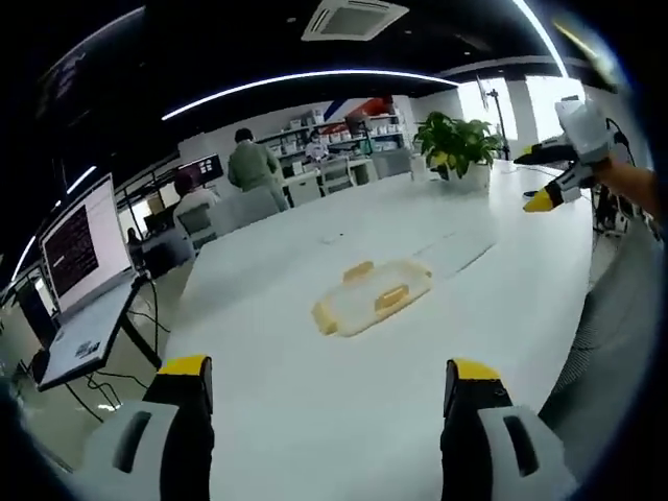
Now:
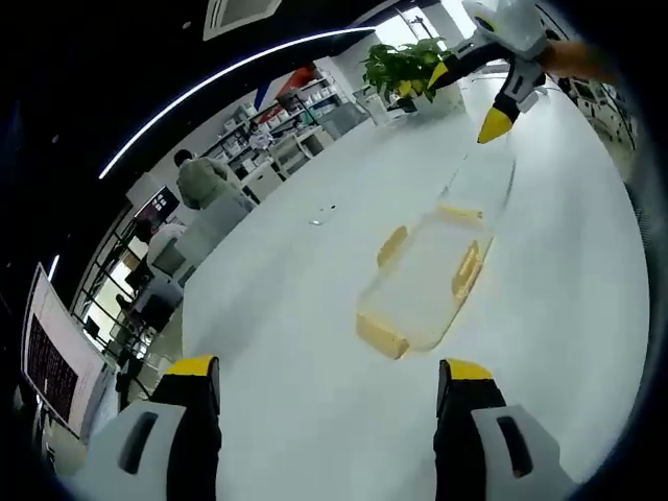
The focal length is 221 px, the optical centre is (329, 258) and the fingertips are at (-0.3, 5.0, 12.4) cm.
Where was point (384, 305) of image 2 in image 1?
[335, 304]
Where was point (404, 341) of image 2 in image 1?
[332, 325]
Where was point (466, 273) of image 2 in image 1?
[389, 300]
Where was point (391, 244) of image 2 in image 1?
[358, 270]
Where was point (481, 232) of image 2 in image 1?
[422, 284]
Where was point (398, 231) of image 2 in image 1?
[365, 263]
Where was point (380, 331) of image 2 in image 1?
[324, 316]
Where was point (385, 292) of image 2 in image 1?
[340, 297]
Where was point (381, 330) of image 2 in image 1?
[325, 315]
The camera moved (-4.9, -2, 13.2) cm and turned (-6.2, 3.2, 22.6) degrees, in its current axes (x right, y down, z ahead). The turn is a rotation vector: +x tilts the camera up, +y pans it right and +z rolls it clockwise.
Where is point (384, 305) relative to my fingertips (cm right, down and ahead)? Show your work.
Match in image 1: (335, 304)
Lens distortion: small
Without the rotation = (335, 304) rotated by (6.2, -3.2, -22.6) degrees = (335, 277)
Disparity in x = 335 - 384 = -49 px
Pixels from centre = 335 - 329 = 6 px
Depth = (focal length × move right - pixels from centre × move ahead) / disparity = (221 × (-4.9) - 6 × 13.2) / (-49) = (-1082.9 - 79.2) / (-49) = -1162.1 / (-49) = 23.7 cm
Right of the camera ≈ 6.1 cm
Down from the camera ≈ 5.2 cm
Offset = (right, down, depth) - fingertips = (6.1, 5.2, 23.7) - (-0.3, 5.0, 12.4) = (6.4, 0.2, 11.3) cm
Between the fingers? no
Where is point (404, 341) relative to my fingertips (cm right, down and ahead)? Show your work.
Match in image 1: (332, 325)
Lens distortion: too large to triangulate
Depth by eye ≈ 18.5 cm
Right of the camera ≈ 6.9 cm
Down from the camera ≈ 7.6 cm
Offset = (right, down, depth) - fingertips = (6.9, 7.6, 18.5) - (-0.3, 5.0, 12.4) = (7.2, 2.6, 6.1) cm
Between the fingers? no
